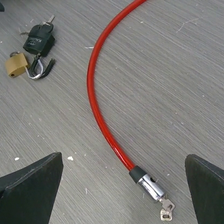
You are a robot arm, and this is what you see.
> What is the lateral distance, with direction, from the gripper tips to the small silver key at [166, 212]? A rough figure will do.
right by 6 centimeters
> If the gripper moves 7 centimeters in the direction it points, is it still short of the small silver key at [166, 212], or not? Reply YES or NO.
NO
